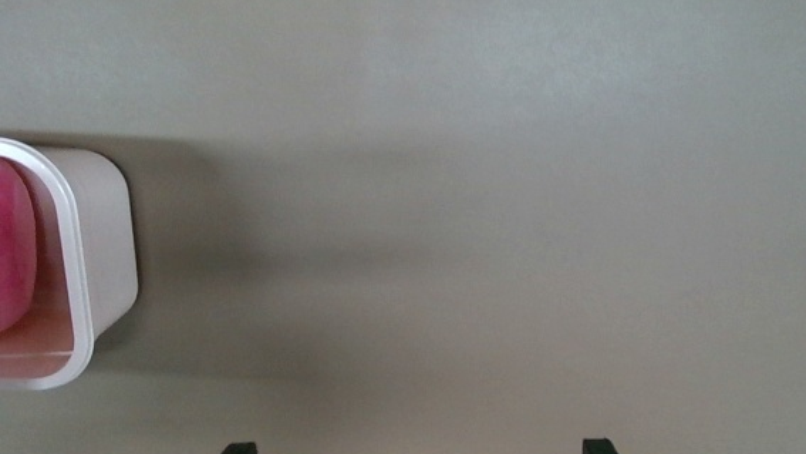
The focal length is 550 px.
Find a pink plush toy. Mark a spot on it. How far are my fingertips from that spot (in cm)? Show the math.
Where the fingertips would meet: pixel (422, 450), depth ~ 16.4 cm
Pink plush toy: pixel (17, 215), depth ~ 54.3 cm
Ahead = object depth - fingertip depth = 54.3 - 16.4 = 37.9 cm
Right of the fingertips ~ -42.8 cm
Down from the fingertips ~ -9.4 cm
Straight-line distance = sqrt(ahead**2 + right**2 + down**2) = sqrt(37.9**2 + (-42.8)**2 + (-9.4)**2) = 57.9 cm
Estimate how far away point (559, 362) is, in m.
0.671
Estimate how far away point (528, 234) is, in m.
0.627
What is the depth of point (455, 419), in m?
0.693
